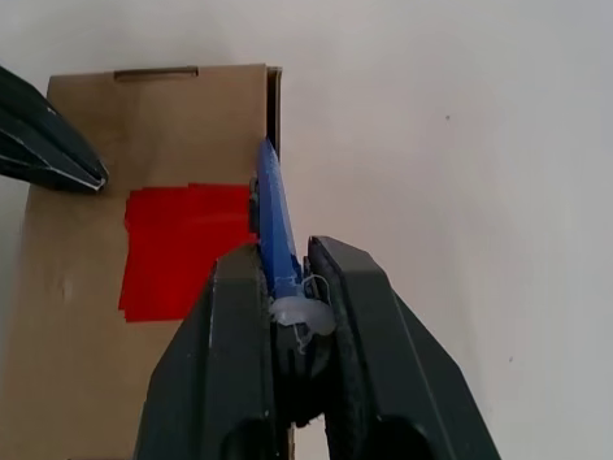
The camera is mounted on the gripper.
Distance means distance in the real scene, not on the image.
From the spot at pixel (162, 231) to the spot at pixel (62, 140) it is 0.045 m.
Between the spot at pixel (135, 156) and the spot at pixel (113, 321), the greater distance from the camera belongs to the spot at pixel (135, 156).
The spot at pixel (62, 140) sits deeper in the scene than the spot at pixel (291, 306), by 0.087 m.
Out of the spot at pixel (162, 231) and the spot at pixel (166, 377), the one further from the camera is the spot at pixel (162, 231).
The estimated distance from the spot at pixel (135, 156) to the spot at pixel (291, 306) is 0.120 m.
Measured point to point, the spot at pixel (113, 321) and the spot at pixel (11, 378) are 0.033 m apart.
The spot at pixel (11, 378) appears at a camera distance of 0.142 m.
